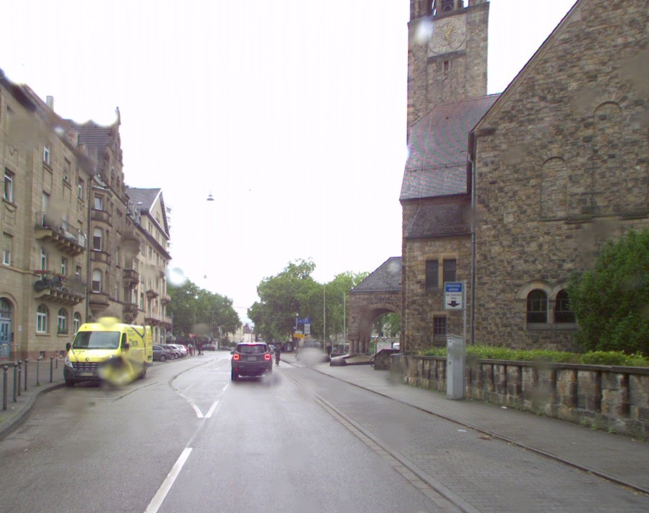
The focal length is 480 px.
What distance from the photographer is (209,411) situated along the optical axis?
32.8 ft

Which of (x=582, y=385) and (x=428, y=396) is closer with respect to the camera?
(x=582, y=385)

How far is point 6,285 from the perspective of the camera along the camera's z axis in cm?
2464

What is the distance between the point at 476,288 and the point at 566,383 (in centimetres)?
1223

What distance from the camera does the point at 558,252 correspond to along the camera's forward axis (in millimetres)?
21196

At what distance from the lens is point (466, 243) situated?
80.6ft

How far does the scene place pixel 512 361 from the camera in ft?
37.7

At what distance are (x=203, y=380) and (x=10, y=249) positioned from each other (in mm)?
15820

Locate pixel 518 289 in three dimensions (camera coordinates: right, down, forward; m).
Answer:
(7.84, 1.56, 21.30)

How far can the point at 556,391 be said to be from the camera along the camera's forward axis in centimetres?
993

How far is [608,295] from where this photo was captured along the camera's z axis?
18180 mm

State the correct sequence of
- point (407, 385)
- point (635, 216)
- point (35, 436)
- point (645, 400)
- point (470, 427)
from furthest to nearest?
point (635, 216)
point (407, 385)
point (470, 427)
point (645, 400)
point (35, 436)

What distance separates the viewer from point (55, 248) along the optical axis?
101 ft

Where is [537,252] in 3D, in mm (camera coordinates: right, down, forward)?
(8498, 83, 21425)

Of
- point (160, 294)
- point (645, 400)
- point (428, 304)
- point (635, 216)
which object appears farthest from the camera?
point (160, 294)

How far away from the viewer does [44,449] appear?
6.07 meters

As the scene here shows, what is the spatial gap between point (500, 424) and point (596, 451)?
230cm

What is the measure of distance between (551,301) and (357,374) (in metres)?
8.71

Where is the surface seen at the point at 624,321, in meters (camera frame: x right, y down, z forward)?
(9.84, 2.36, 17.53)

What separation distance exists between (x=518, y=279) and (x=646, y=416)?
552 inches

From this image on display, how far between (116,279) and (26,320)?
68.5 feet

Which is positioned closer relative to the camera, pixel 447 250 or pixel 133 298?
pixel 447 250
